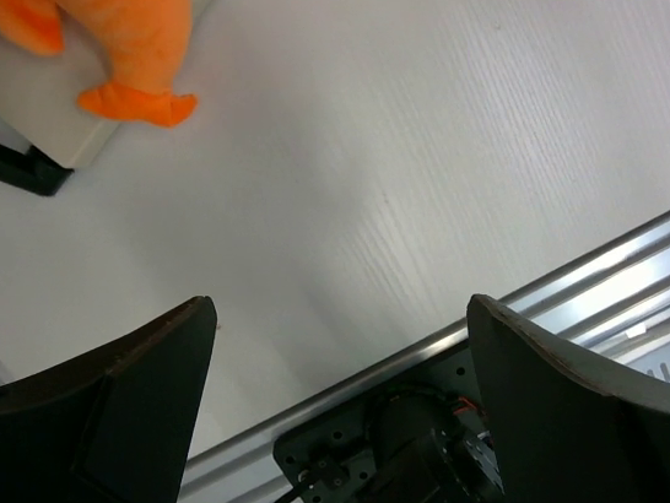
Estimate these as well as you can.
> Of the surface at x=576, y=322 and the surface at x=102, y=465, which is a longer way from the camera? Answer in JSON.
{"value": "surface at x=576, y=322"}
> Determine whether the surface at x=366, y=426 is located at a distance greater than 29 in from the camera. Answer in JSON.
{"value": false}
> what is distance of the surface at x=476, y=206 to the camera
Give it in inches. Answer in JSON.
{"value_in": 12.8}
